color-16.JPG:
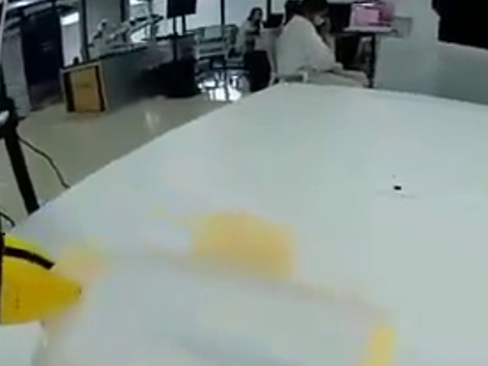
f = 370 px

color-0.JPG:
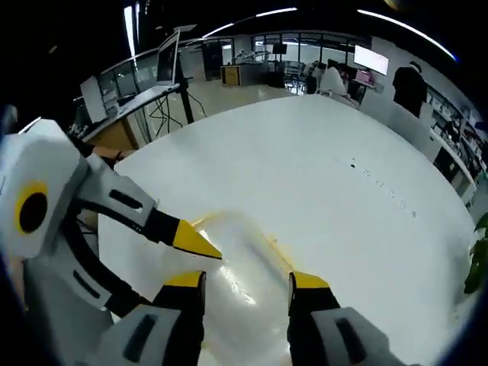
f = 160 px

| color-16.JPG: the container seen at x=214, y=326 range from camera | 0.282 metres |
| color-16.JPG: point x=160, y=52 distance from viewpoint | 4.861 metres |
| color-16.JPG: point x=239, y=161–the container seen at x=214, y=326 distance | 0.327 metres |
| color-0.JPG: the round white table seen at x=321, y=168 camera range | 0.319 metres |
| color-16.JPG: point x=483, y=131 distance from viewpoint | 0.595 metres |
